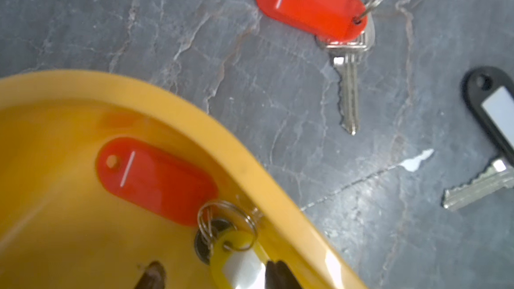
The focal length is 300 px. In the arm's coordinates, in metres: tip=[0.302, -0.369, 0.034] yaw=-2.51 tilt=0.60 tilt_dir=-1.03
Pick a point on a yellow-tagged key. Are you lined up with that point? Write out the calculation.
Yellow-tagged key: pixel (242, 279)
Going straight down, the gripper lands at: (212, 251)
Offset right in the picture: about 0.011 m
Offset up in the picture: about -0.009 m
Picture right, in the arm's axes = (cos(yaw), sin(yaw)) = (cos(-2.51), sin(-2.51)) = (-0.807, -0.590)
Picture up, in the arm's axes = (-sin(yaw), cos(yaw)) = (0.590, -0.807)
Move = offset right * picture right + offset up * picture up = 0.011 * (-0.807, -0.590) + (-0.009) * (0.590, -0.807) = (-0.014, 0.001) m
Goal = tip + move = (0.302, -0.369) + (-0.014, 0.001) = (0.288, -0.368) m
Distance to move = sqrt((-0.014)^2 + 0.001^2) = 0.014 m
Lined up (within 0.02 m)? 0.014 < 0.02, so yes
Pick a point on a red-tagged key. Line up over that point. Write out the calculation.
Red-tagged key: pixel (156, 179)
Going straight down, the gripper lands at: (212, 251)
Offset right in the picture: about -0.022 m
Offset up in the picture: about 0.026 m
Picture right, in the arm's axes = (cos(yaw), sin(yaw)) = (cos(-2.51), sin(-2.51)) = (-0.807, -0.590)
Picture up, in the arm's axes = (-sin(yaw), cos(yaw)) = (0.590, -0.807)
Move = offset right * picture right + offset up * picture up = -0.022 * (-0.807, -0.590) + 0.026 * (0.590, -0.807) = (0.033, -0.008) m
Goal = tip + move = (0.302, -0.369) + (0.033, -0.008) = (0.335, -0.377) m
Distance to move = sqrt(0.033^2 + (-0.008)^2) = 0.034 m
Lined up before moving (within 0.02 m)? 0.034 >= 0.02, so no
